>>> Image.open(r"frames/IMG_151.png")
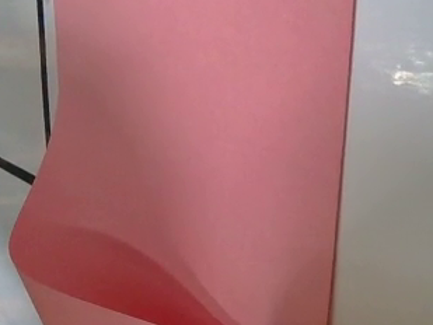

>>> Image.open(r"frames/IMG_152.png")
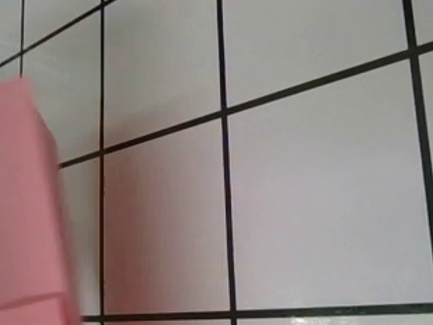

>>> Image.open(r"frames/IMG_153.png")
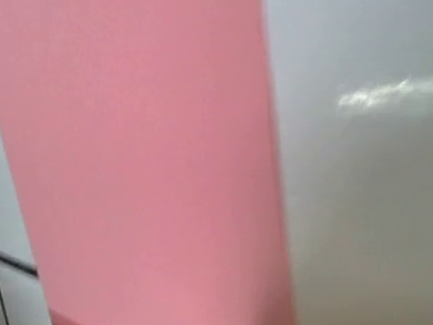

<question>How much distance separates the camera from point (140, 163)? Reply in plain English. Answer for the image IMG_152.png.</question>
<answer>I'd estimate 0.320 metres.</answer>
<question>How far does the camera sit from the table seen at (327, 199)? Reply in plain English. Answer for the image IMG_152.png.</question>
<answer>Its depth is about 0.235 metres.</answer>
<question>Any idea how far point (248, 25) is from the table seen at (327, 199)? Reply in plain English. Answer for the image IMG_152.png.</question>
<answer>Just about 0.101 metres.</answer>
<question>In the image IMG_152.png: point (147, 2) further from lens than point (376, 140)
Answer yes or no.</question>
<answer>yes</answer>
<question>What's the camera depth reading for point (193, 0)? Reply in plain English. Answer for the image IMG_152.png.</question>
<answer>It's roughly 0.311 metres from the lens.</answer>
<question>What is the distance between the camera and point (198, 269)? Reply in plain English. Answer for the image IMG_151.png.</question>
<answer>About 0.115 metres.</answer>
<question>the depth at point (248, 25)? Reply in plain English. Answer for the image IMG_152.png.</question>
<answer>About 0.281 metres.</answer>
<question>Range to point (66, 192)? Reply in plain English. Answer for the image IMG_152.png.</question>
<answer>It's about 0.365 metres away.</answer>
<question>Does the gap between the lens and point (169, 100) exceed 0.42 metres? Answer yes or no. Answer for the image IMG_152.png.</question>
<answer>no</answer>
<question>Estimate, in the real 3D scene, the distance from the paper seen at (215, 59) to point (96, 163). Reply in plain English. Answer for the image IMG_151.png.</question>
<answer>0.054 metres or so.</answer>
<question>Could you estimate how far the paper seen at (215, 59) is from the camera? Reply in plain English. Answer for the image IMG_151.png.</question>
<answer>The camera is 0.102 metres from the paper seen at (215, 59).</answer>
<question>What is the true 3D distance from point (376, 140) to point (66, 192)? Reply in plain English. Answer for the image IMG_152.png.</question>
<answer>Straight line: 0.217 metres.</answer>
